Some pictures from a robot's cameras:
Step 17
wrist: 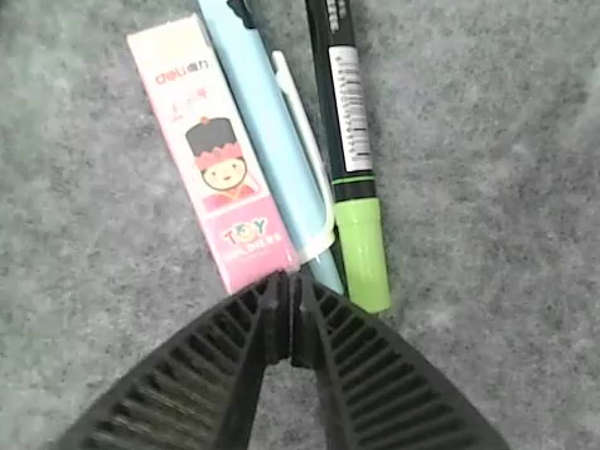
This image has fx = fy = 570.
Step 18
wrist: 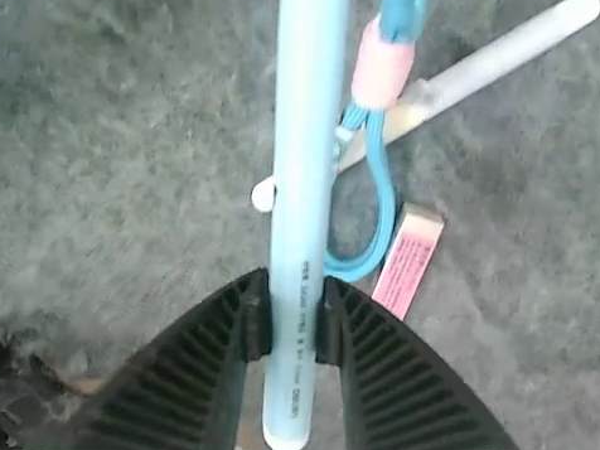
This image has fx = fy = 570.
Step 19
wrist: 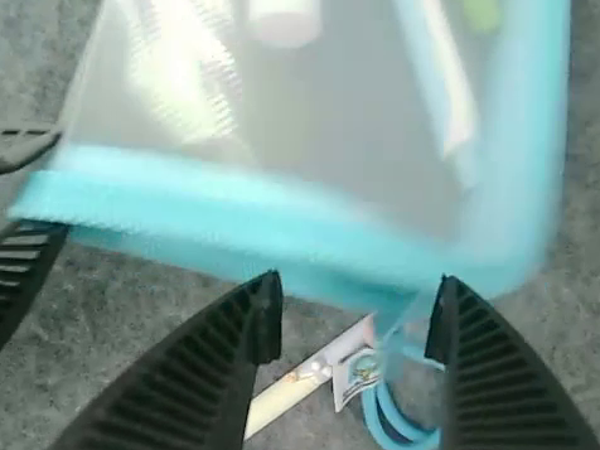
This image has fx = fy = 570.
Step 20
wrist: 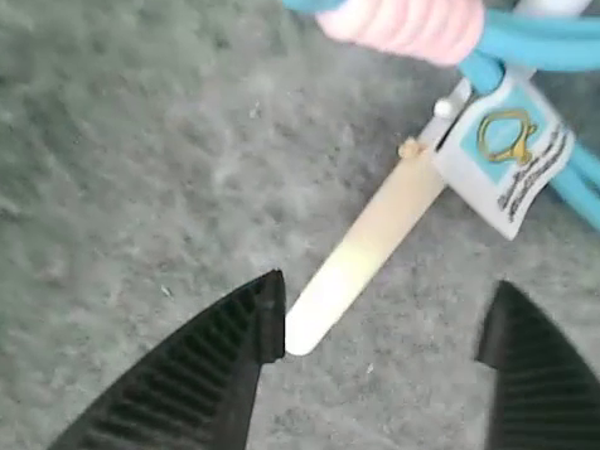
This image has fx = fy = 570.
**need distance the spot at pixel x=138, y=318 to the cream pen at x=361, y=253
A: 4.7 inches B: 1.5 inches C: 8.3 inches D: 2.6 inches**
D

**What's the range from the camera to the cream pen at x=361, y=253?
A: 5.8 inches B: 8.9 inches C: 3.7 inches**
A

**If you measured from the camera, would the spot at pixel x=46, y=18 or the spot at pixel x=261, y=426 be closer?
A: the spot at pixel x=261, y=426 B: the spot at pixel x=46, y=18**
B

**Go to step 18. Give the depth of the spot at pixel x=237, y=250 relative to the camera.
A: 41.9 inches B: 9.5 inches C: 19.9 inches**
B

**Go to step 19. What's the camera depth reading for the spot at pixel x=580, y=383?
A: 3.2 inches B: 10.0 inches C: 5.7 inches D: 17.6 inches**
B

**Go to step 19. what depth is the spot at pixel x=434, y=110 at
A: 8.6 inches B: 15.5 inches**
A

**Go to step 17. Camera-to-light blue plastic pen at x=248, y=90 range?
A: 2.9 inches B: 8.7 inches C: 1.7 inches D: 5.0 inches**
D

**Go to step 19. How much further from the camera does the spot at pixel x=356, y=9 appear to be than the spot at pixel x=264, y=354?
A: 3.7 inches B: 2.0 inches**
A

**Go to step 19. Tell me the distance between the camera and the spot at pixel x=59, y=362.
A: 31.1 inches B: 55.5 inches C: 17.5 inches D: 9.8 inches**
D

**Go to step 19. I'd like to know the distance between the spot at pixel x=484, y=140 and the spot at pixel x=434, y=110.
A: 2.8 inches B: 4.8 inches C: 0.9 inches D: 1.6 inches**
C

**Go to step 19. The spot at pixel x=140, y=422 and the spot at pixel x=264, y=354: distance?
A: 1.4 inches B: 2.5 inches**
A

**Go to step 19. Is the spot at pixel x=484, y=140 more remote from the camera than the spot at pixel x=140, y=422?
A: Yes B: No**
A

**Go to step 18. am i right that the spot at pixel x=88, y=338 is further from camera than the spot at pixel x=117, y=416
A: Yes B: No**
A

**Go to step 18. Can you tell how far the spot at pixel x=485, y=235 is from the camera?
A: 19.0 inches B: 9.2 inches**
B

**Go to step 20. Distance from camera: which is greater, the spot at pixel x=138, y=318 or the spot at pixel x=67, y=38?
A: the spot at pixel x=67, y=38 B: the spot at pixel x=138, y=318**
B

